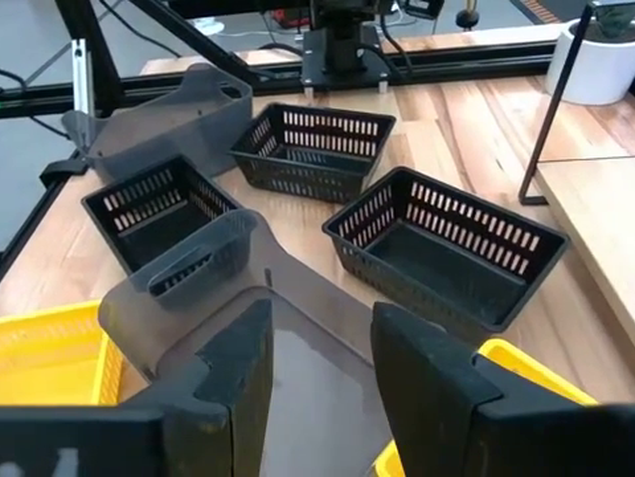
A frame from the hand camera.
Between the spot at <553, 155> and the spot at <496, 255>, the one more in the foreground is the spot at <496, 255>.
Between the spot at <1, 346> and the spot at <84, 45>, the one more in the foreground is the spot at <1, 346>.
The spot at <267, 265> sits 0.36 m from the camera.
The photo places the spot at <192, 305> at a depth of 0.35 m.
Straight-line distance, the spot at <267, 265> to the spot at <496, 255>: 0.19 m.
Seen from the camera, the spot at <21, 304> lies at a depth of 0.38 m.
